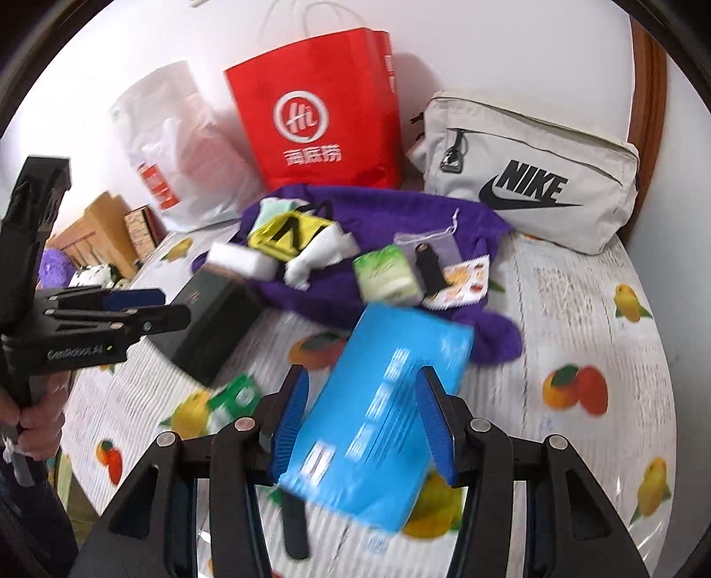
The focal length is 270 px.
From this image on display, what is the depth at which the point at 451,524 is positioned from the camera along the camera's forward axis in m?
0.148

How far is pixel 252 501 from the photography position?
0.049 m

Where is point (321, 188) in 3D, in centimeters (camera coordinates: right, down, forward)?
(-6.3, -17.9, 40.1)

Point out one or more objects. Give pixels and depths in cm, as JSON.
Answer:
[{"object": "blue tissue pack", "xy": [382, 400], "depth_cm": 16.6}]

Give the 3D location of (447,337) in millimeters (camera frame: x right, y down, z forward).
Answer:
(61, 25, 187)

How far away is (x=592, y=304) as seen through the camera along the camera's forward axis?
0.789ft

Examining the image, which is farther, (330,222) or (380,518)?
(330,222)

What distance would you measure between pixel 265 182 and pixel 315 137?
0.536 feet

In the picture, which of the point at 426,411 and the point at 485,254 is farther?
the point at 485,254

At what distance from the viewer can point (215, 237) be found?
436 mm

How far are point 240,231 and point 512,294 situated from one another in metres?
0.369

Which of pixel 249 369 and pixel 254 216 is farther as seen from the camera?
pixel 254 216

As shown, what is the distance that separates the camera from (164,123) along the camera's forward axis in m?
0.272

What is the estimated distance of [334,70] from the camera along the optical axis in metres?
0.253

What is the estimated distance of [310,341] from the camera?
0.897 feet

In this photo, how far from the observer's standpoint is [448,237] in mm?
321

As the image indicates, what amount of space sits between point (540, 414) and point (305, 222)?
0.344 meters

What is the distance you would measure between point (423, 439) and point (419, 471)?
2.0cm
